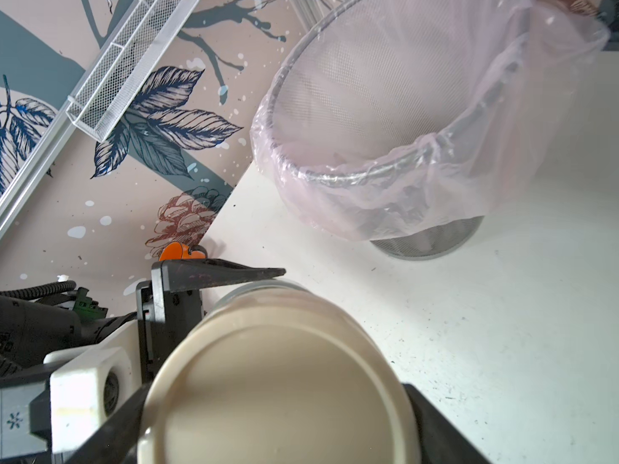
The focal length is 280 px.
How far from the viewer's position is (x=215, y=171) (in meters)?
0.76

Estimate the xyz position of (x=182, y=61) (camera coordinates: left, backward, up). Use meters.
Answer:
(0.283, -0.599, 0.351)

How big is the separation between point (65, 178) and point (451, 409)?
2.486ft

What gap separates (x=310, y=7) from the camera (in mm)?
742

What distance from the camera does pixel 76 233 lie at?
1.879 feet

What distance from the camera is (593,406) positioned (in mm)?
332

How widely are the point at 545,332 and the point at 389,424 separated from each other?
1.286ft

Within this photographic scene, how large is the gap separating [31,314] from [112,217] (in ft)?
1.75

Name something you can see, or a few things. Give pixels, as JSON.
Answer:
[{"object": "beige round lid", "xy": [280, 406]}]

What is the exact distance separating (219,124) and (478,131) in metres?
0.64

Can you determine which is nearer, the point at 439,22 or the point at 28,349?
the point at 28,349

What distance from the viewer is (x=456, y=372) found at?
15.38 inches

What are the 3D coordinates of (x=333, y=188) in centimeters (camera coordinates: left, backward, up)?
(-1.9, -25.3, 3.6)

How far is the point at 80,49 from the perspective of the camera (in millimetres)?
472

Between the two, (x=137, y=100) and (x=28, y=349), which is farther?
(x=137, y=100)

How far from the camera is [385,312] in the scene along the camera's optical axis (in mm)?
457

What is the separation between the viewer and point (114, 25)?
49.4 cm

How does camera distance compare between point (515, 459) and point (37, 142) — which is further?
point (37, 142)
